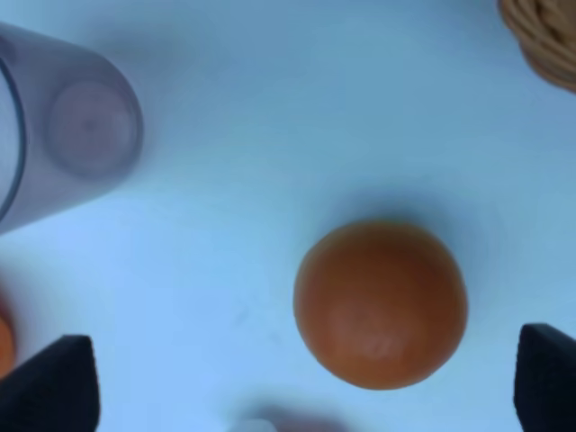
[request] left or right of the jaws: the purple cup at (63, 126)
Answer in a sentence.
[reply] Relative to my fingers, the purple cup at (63, 126) is on my left.
[request] Measure how far the purple cup at (63, 126) sits above or below the gripper's centerline in the wrist view. Answer in a sentence.
[reply] On the wrist cam picture, the purple cup at (63, 126) is away from where the fingers aim, vertically, by 3.9 centimetres up.
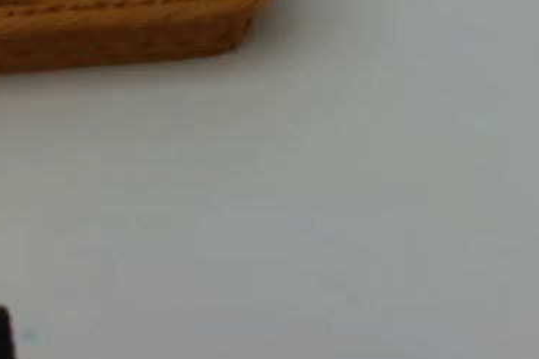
[request] left or right of the jaws: the tan basket at (70, 31)
Answer in a sentence.
[reply] Relative to my fingers, the tan basket at (70, 31) is on my left.
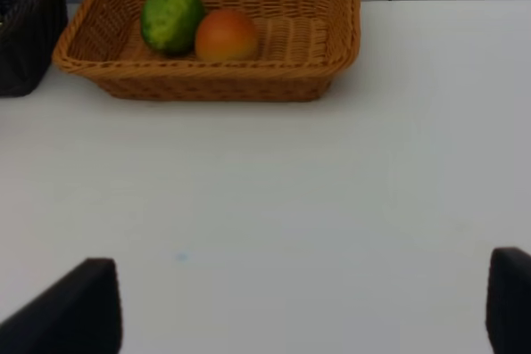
[request] left or right of the jaws: the tan basket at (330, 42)
Answer in a sentence.
[reply] Relative to my fingers, the tan basket is on my right.
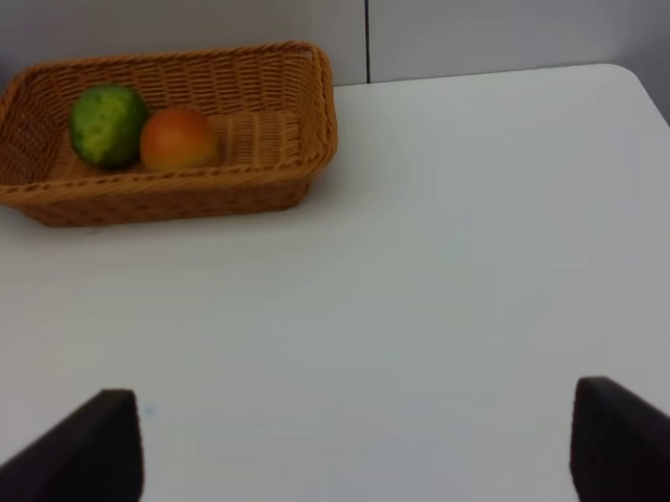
[request] left or right of the jaws: the green citrus fruit
Answer in a sentence.
[reply] Relative to my fingers, the green citrus fruit is on my left.
